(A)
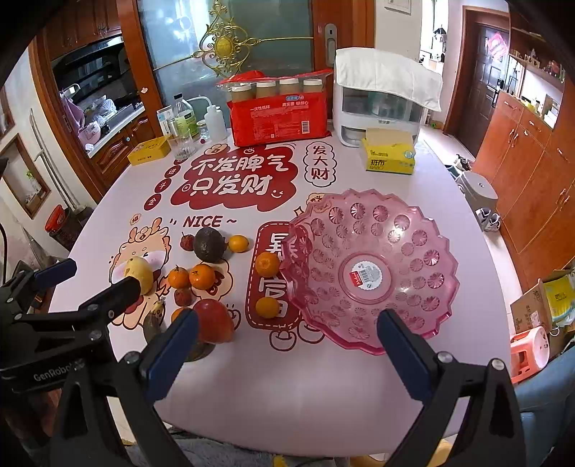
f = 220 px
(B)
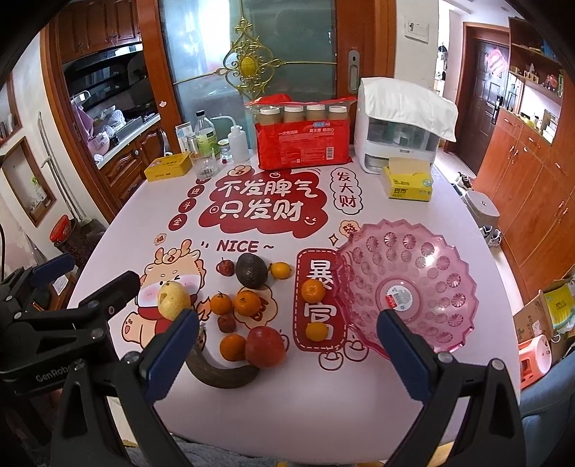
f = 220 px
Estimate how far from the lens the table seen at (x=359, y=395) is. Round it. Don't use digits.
Twenty-seven centimetres
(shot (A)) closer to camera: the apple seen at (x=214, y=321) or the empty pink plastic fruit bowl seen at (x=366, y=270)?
The apple
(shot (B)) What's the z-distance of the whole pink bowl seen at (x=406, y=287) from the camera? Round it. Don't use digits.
Thirty-seven centimetres
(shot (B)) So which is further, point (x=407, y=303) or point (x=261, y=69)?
Point (x=261, y=69)
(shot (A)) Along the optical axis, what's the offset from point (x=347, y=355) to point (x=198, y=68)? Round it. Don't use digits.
Twenty-six centimetres
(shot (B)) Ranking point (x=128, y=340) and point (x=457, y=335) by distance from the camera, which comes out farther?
Point (x=128, y=340)
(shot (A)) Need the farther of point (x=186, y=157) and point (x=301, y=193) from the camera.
Point (x=186, y=157)
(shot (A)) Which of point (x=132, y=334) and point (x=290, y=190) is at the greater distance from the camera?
Point (x=290, y=190)
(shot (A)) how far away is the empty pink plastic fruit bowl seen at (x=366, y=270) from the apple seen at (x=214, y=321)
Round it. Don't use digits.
Twenty-five centimetres
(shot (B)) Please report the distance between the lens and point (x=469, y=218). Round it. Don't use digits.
Forty-eight centimetres
